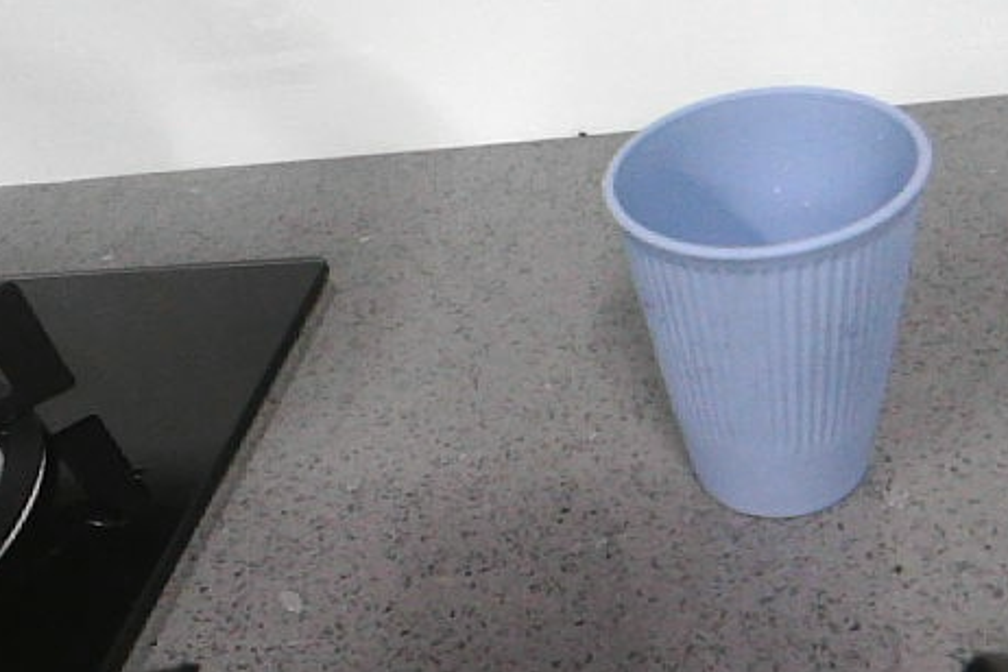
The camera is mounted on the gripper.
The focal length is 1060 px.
### How wide does the hand have to open to take the light blue ribbed cup?
(A) 35.2 cm
(B) 20.5 cm
(C) 12.0 cm
(D) 7.0 cm
(D) 7.0 cm

### How long do you think the light blue ribbed cup is?
(A) 4.7 cm
(B) 7.4 cm
(C) 3.0 cm
(D) 11.6 cm
(D) 11.6 cm

### Could you estimate how far the light blue ribbed cup is from the camera?
(A) 31.1 cm
(B) 15.5 cm
(A) 31.1 cm

